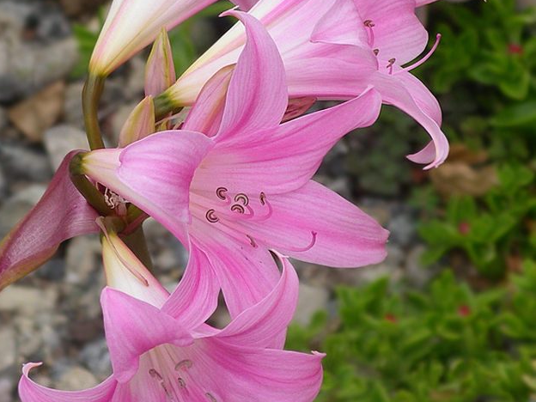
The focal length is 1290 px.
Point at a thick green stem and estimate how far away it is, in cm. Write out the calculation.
Position in the image: (93, 110)
Edge pixels: (91, 75), (94, 149)
Apparent span = √((94 - 91)² + (149 - 75)²) = 74 px
Physical span ≈ 2.5 cm
Distance = focal length · physical span / apparent span = 1290 · 2.5 / 74 = 43.6 cm
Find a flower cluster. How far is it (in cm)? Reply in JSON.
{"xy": [226, 155], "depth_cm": 42.9}
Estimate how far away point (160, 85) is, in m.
0.45
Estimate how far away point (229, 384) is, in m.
0.42
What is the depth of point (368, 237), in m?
0.43
